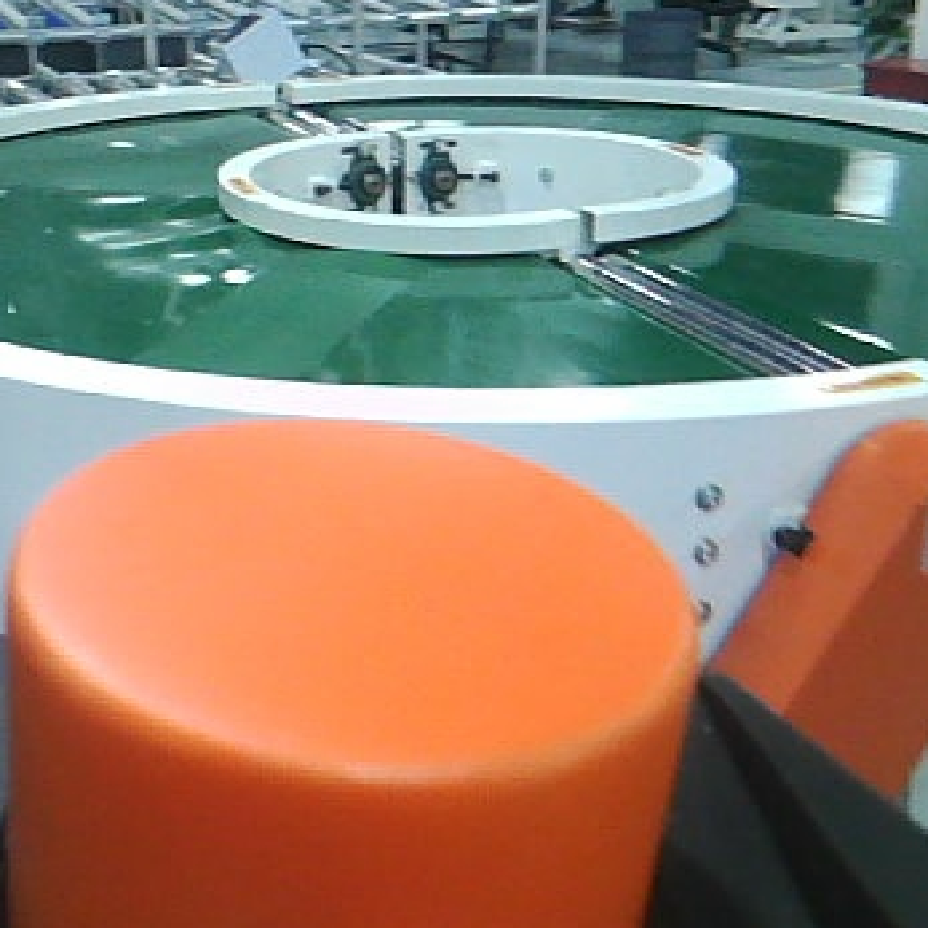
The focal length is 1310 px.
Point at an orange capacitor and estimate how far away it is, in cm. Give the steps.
Pixel: (354, 677)
Endpoints: (12, 763), (675, 763)
Apparent span = 675 - 12 = 663 px
Physical span ≈ 4.3 cm
Depth = focal length · physical span / apparent span = 1310 · 4.3 / 663 = 8.5 cm
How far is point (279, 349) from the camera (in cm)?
112.1
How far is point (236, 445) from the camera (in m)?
0.10
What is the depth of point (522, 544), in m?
0.10
